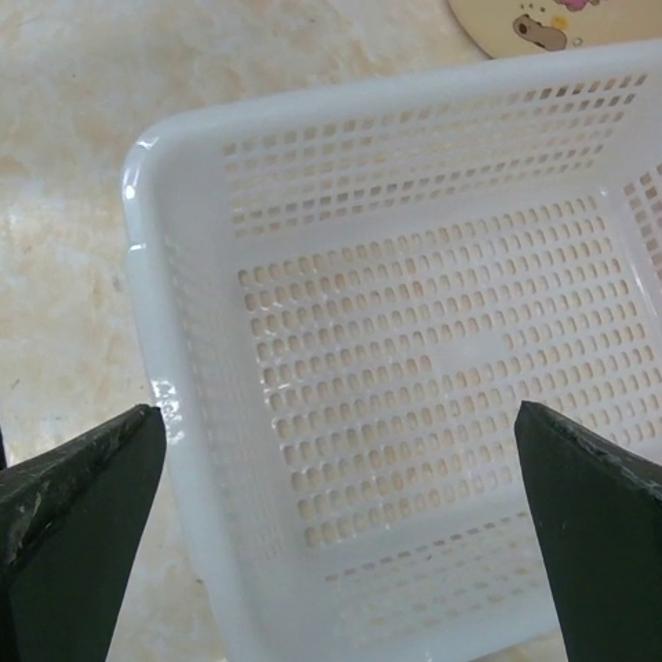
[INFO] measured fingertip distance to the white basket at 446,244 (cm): 27
